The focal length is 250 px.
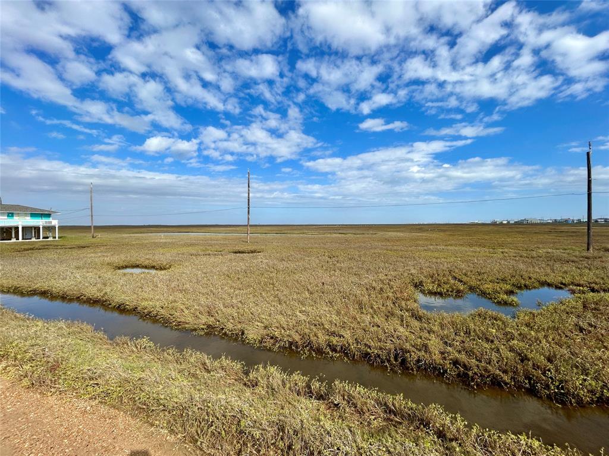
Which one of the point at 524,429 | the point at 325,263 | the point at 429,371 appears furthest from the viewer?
the point at 325,263

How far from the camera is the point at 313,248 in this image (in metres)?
33.4

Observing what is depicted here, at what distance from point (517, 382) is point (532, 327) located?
11.7ft

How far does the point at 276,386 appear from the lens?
5398 mm

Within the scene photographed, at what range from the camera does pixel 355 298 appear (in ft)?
37.4

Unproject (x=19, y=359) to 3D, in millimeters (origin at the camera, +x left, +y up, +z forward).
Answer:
(6764, -3131, 6059)

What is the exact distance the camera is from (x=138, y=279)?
14.9m

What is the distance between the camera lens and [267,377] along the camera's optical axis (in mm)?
5758

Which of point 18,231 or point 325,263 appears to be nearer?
point 325,263

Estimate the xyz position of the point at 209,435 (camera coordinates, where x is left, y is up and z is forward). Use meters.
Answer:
(1.48, -3.25, 3.99)

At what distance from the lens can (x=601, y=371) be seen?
5.76 metres

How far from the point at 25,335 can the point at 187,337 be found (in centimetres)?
415

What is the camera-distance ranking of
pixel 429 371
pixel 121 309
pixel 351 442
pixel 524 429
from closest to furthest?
pixel 351 442 < pixel 524 429 < pixel 429 371 < pixel 121 309

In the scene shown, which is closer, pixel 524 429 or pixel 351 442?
pixel 351 442

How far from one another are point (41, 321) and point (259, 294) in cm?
780

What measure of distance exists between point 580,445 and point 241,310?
9197 millimetres

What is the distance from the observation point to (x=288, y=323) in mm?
8805

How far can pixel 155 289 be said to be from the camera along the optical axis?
13062 millimetres

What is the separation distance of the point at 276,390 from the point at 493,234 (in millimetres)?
76699

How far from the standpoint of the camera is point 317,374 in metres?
6.43

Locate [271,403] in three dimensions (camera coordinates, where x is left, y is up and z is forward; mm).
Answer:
(623, -3315, 4809)

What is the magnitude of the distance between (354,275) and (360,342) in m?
9.07
